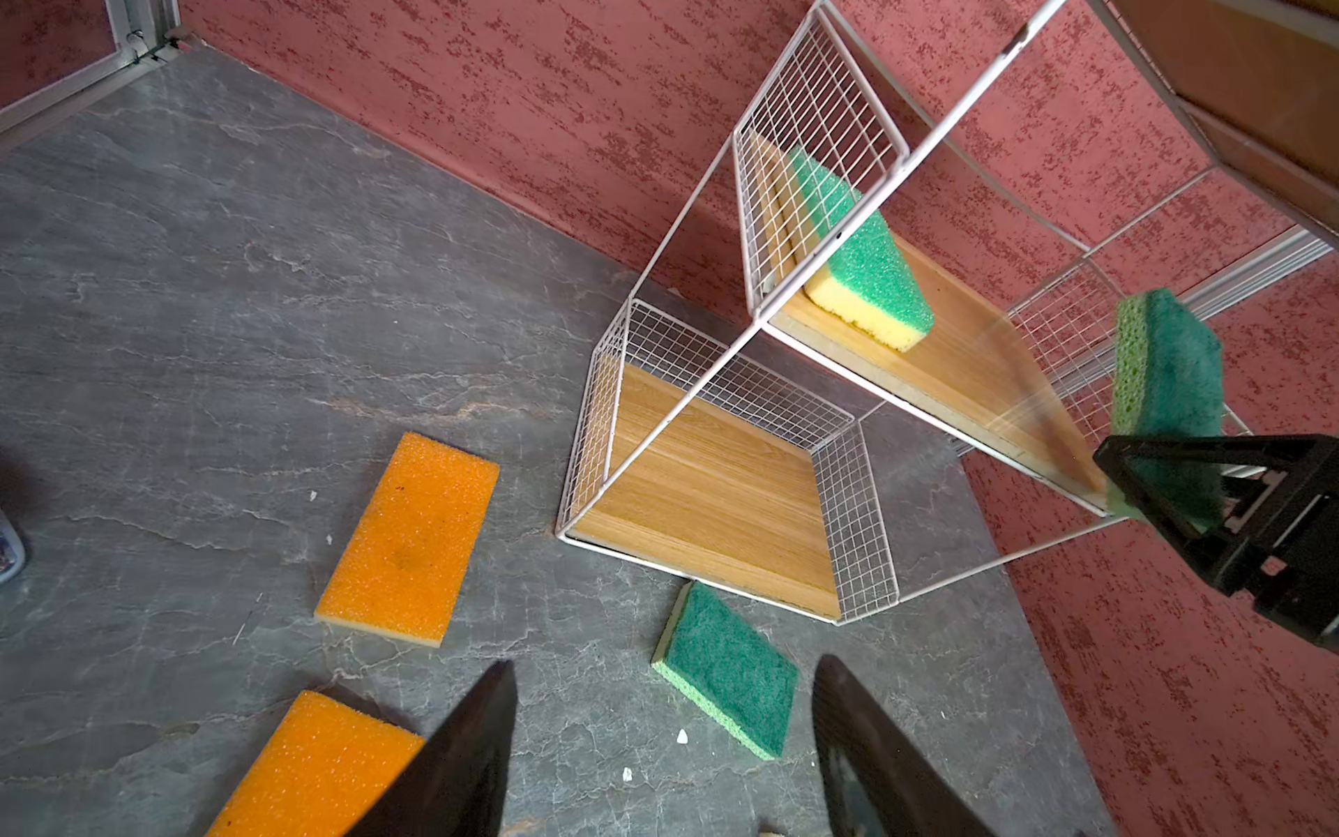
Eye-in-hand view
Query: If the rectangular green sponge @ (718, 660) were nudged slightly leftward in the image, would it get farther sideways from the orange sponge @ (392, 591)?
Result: no
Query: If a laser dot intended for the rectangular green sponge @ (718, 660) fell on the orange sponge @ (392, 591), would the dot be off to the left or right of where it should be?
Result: left
